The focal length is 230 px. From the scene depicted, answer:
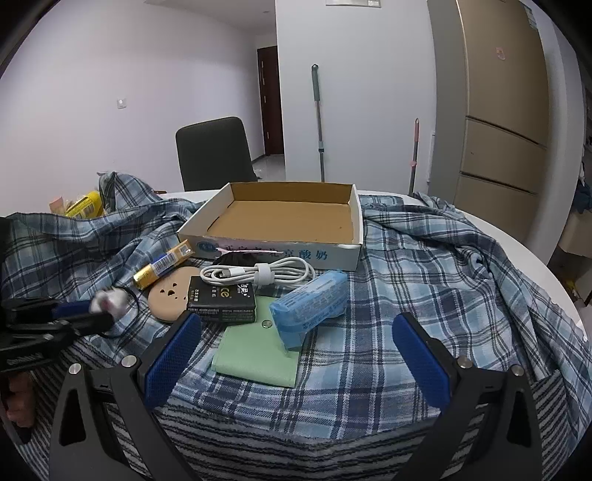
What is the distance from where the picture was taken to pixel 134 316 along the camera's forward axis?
21.0cm

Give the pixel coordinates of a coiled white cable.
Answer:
(259, 274)

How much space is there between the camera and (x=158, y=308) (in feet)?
0.675

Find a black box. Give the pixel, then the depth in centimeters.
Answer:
(222, 300), 19.4 centimeters

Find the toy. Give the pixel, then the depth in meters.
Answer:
[107,302], 0.139 meters

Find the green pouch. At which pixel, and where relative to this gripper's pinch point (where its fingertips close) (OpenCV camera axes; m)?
[259, 352], offset (-0.031, 0.051, 0.046)

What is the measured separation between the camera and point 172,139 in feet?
6.141

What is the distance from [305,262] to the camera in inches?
9.66

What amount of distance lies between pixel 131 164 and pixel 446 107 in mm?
2235

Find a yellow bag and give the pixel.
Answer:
(85, 204)

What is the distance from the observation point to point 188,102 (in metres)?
1.935

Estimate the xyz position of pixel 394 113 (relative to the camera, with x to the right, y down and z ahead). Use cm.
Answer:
(58.4, -78.7, 107.3)

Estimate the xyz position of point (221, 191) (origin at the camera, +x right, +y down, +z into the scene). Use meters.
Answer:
(-0.134, -0.103, 0.393)

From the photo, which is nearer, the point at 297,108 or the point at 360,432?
the point at 360,432

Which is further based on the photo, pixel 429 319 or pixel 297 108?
pixel 297 108

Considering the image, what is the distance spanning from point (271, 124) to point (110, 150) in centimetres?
308.7

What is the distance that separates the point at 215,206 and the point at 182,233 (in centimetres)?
10.8

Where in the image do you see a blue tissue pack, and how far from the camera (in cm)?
(311, 307), 16.7 cm

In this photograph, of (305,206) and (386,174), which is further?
(386,174)

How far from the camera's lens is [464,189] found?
767 millimetres

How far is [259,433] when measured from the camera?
0.107 meters

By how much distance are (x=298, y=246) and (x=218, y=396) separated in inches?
6.88

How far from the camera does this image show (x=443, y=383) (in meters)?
0.056
